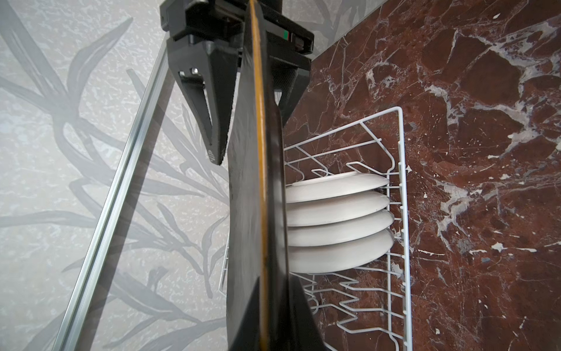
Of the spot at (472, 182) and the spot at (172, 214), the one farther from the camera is the spot at (172, 214).
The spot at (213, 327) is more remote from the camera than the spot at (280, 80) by three hundred forty-three millimetres.
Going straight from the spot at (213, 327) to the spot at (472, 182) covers six hundred twenty-three millimetres.
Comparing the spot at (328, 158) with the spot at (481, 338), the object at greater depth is the spot at (328, 158).
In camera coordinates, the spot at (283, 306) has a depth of sixty-nine millimetres.
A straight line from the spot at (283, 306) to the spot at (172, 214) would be five hundred thirteen millimetres long.
